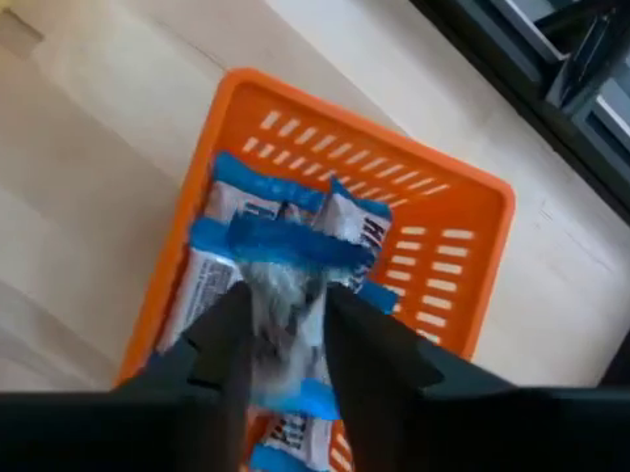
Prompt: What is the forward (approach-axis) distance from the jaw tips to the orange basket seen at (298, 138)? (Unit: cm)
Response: Around 6.2 centimetres

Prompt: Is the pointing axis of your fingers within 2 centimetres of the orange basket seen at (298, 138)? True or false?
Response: False

